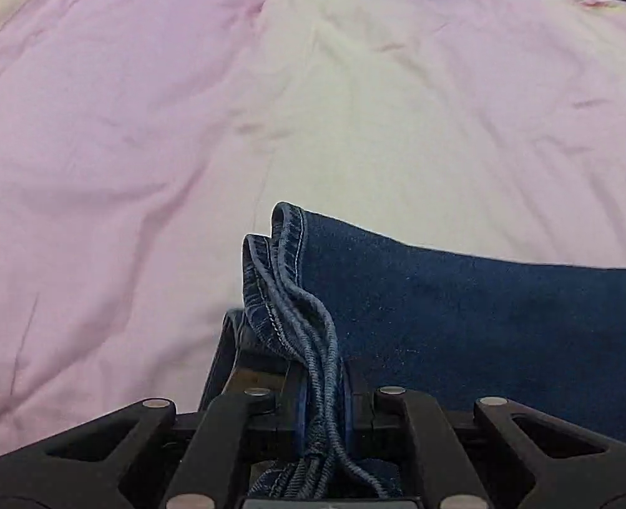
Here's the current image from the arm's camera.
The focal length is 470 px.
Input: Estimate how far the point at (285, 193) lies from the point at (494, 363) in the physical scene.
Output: Best guess: 19.9 centimeters.
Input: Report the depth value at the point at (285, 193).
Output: Estimated at 35.0 centimeters.
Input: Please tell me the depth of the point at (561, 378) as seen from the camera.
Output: It's 21.0 centimeters away.
